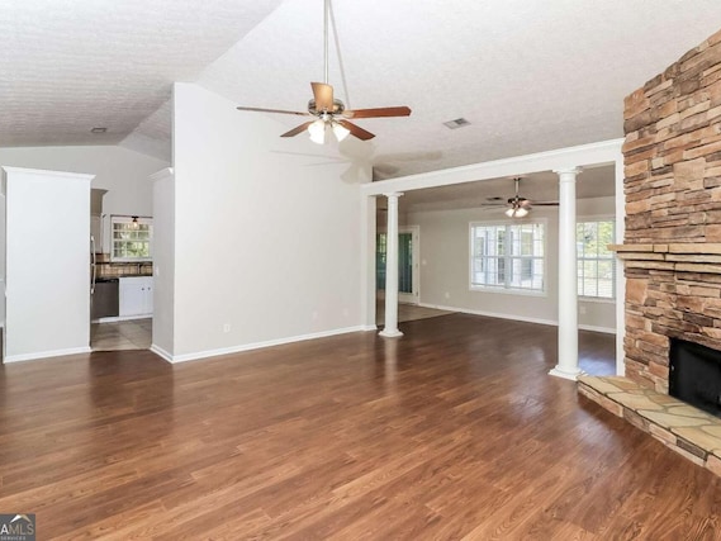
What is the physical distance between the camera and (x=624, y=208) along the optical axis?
4219mm

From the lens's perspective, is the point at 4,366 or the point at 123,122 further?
the point at 123,122

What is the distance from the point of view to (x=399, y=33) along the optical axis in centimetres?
389

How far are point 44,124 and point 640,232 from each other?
24.5ft

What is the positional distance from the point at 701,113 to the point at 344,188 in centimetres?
477

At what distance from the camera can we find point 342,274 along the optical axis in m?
7.10

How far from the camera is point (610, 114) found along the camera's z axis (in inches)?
181

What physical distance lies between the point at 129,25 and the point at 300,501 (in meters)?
3.80

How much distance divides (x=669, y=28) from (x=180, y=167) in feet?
16.6

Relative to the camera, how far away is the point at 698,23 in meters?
3.19

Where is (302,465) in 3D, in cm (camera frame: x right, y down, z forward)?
(-38, 126, 273)

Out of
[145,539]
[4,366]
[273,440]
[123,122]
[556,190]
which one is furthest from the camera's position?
[556,190]

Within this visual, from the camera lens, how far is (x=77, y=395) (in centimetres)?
398

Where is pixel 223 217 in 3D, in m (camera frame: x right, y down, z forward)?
(-1.82, -0.71, 5.64)

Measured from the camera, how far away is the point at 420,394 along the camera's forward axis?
161 inches

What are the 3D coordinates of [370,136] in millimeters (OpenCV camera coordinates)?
(86, -1149, 3623)

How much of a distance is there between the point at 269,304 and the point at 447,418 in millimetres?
3436

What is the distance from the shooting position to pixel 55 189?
534 cm

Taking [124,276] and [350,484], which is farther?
[124,276]

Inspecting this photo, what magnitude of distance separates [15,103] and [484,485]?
607cm

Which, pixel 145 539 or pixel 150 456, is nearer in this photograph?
pixel 145 539

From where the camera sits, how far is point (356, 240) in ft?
23.9

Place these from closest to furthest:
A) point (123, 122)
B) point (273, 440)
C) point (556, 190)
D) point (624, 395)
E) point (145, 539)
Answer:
point (145, 539) → point (273, 440) → point (624, 395) → point (123, 122) → point (556, 190)
